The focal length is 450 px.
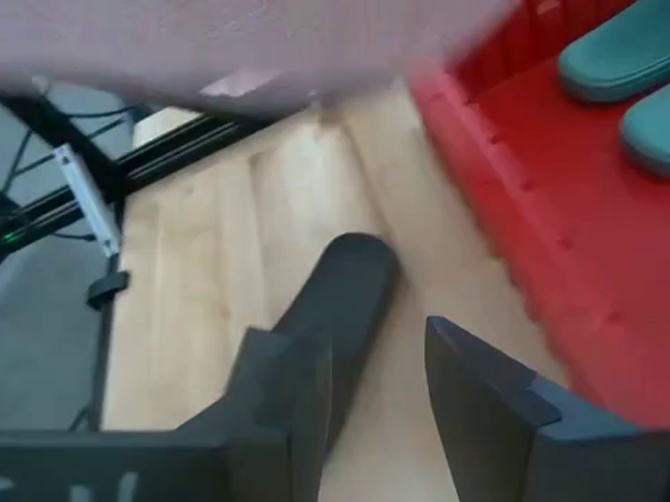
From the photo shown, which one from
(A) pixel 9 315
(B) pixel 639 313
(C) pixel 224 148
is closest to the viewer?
(B) pixel 639 313

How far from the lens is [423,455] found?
12.53 inches

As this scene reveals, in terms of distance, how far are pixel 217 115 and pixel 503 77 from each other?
1.260 ft

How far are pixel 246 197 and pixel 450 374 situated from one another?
499 millimetres

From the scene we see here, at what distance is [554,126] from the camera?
433mm

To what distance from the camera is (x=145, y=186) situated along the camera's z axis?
26.06 inches

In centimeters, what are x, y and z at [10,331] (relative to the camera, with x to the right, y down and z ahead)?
(-151.6, 37.5, 211.1)

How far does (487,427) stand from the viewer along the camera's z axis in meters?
0.072

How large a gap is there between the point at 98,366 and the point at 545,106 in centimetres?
54.5

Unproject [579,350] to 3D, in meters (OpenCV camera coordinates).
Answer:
(0.074, 0.030, 0.135)

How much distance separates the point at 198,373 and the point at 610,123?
452 mm

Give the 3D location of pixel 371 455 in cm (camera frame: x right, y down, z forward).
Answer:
(2.8, 15.1, 33.2)

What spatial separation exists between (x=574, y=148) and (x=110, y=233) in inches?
21.81

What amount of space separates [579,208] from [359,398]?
241 mm

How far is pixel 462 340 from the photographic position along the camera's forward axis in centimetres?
9.0

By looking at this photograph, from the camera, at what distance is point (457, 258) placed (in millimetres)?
398

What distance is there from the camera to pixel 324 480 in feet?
1.096

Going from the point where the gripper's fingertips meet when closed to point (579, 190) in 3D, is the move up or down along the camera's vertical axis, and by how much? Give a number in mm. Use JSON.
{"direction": "up", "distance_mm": 72}

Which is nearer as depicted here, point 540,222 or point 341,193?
point 540,222

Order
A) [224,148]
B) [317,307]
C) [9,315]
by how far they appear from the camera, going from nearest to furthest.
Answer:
[317,307]
[224,148]
[9,315]

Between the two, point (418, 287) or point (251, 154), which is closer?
point (418, 287)

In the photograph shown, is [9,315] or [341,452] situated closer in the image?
[341,452]

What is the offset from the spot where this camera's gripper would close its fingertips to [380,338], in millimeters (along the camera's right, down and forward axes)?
(26, 55, 274)

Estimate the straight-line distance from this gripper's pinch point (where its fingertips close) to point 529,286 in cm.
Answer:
7.2

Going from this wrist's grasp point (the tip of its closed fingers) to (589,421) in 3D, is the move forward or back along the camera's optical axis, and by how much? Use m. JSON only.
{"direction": "back", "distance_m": 0.049}

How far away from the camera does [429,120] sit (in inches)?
8.89

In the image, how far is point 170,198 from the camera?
620mm
